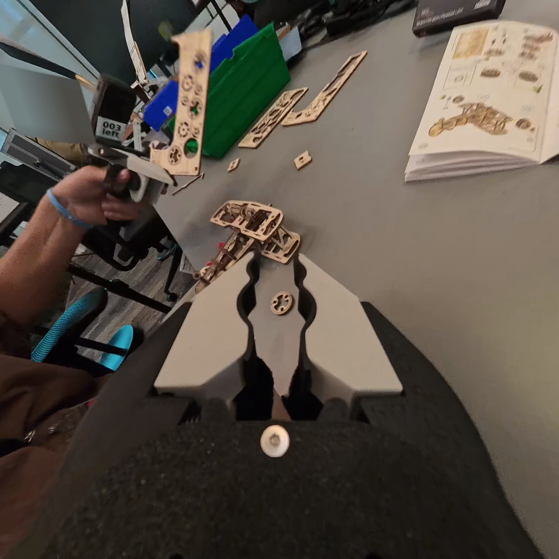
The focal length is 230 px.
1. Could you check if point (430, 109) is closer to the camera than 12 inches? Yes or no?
Yes.
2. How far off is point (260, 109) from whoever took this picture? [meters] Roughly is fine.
0.57 meters.
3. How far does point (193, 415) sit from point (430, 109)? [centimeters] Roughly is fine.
29 centimeters.
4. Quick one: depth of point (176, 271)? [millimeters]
1772 millimeters.
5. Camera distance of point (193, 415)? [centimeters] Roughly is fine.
6 centimeters.
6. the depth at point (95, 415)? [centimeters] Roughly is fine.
6 centimeters.
